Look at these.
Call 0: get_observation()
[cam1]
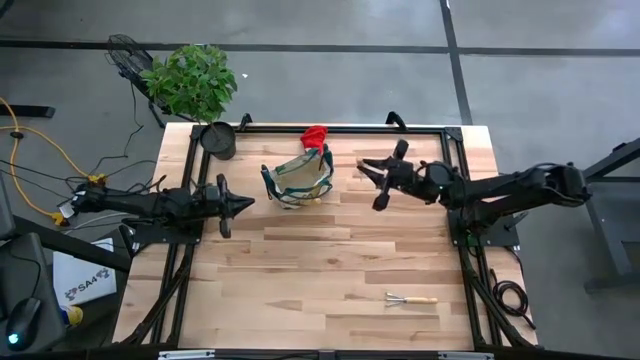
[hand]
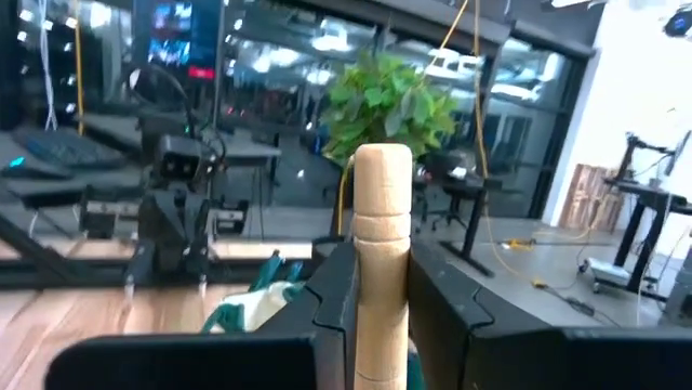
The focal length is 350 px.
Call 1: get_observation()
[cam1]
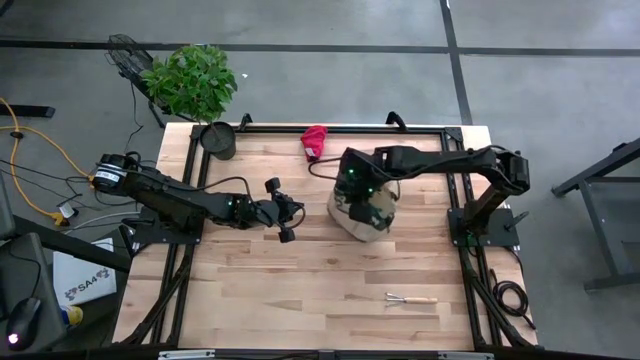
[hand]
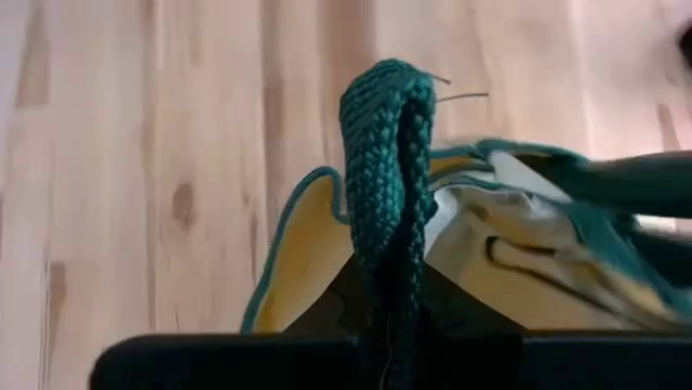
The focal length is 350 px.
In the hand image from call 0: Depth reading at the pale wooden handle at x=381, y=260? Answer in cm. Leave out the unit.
10
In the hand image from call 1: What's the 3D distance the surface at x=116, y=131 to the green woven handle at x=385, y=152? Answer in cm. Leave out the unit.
28
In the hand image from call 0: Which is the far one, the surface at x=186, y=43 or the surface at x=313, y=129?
surface at x=313, y=129
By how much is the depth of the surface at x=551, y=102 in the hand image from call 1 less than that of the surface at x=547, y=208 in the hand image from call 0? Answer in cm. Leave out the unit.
501
